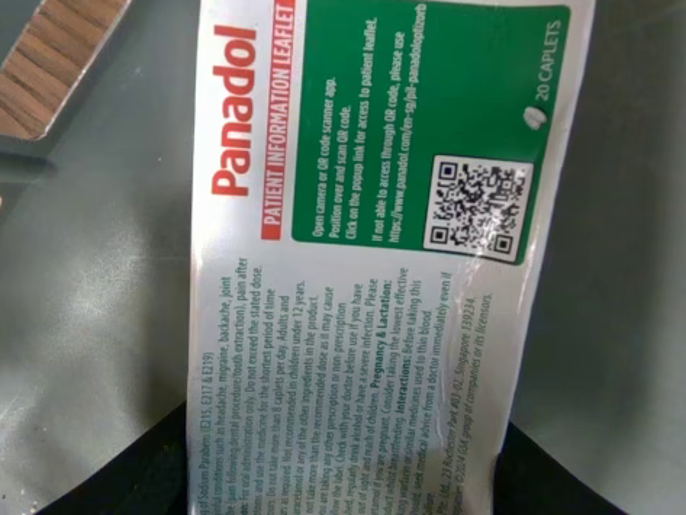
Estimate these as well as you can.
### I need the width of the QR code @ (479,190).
The QR code @ (479,190): about 1.2cm.

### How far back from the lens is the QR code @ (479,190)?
6.0cm.

